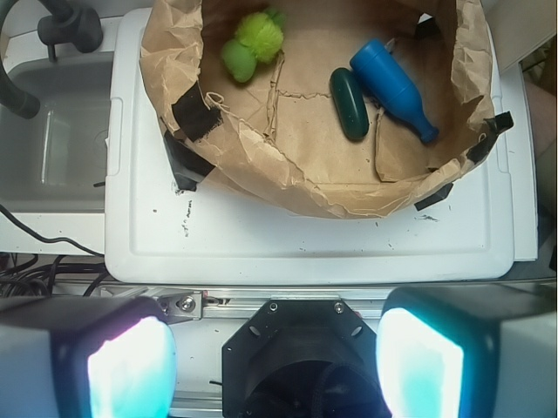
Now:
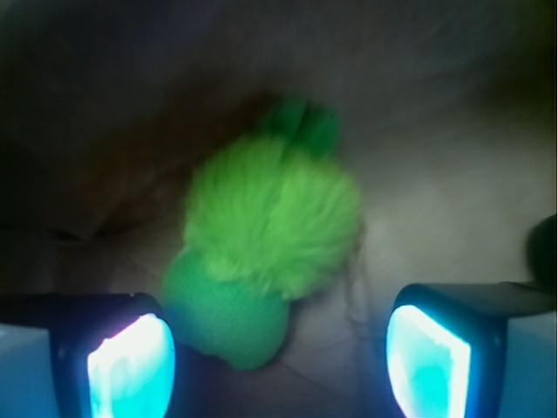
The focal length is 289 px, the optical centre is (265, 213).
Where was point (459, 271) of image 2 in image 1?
[307, 79]
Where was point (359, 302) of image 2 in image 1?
[275, 80]
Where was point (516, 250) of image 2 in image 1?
[327, 79]
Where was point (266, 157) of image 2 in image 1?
[262, 18]
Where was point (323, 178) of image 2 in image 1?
[274, 29]
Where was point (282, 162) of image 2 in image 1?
[265, 21]
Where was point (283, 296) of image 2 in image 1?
[256, 56]
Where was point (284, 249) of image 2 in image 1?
[260, 40]
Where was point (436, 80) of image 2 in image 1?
[322, 21]
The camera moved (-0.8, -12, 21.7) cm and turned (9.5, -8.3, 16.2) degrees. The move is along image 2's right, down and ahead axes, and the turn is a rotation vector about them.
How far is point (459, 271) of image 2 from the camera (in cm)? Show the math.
In image 1: (307, 79)
Lens distortion: too large to triangulate
Estimated depth ≈ 8.8 cm
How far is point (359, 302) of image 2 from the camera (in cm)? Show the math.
In image 1: (275, 80)
Lens distortion: small
Without the rotation = (275, 80) rotated by (-9.5, 8.3, -16.2) degrees = (286, 130)
Parallax in y = 130 − 302 = -172 px
Pixels from centre = 130 − 213 = -83 px
Depth = (focal length × move down − pixels from centre × move ahead) / parallax = (289 × (-12) − (-83) × 21.7) / (-172) = (-3468 − (-1801.1)) / (-172) = -1666.9 / (-172) = 9.7 cm
